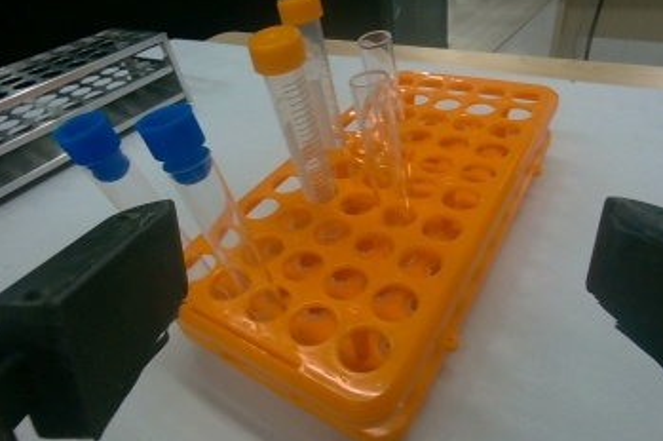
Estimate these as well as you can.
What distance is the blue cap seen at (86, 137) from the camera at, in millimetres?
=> I'd estimate 126 mm.
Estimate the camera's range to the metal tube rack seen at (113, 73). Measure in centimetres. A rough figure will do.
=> Looks like 40 cm.
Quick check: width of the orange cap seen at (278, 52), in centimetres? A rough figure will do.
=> Somewhere near 2 cm.
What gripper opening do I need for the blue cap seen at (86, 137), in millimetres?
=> Maybe 16 mm.
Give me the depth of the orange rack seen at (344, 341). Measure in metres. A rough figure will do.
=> Roughly 0.15 m from the viewpoint.
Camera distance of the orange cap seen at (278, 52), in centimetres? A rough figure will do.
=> Close to 15 cm.
